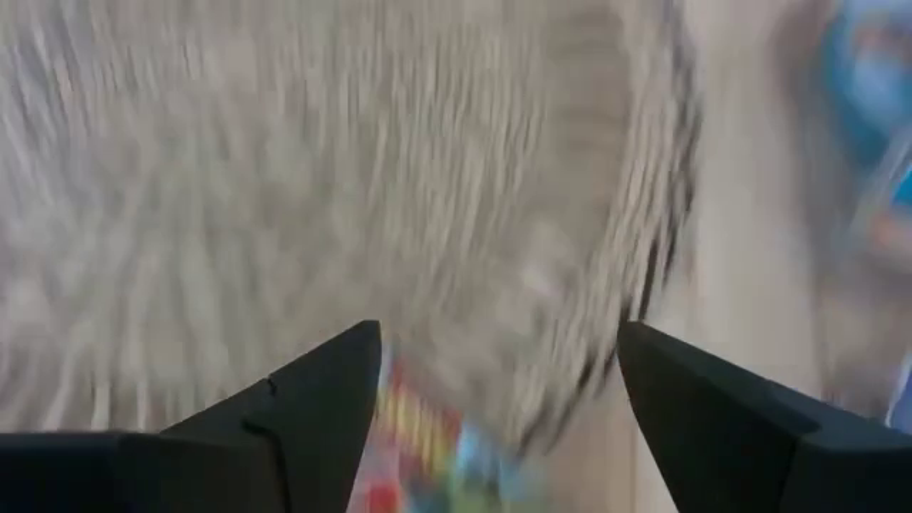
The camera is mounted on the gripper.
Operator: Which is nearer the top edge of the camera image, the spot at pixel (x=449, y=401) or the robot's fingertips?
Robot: the robot's fingertips
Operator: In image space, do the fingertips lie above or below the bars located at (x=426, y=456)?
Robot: above
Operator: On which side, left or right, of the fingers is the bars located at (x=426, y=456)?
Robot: left
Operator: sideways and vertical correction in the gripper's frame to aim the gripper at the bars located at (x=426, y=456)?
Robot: left: 2.0 cm; down: 6.2 cm
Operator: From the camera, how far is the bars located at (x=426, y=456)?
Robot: 15.7 cm
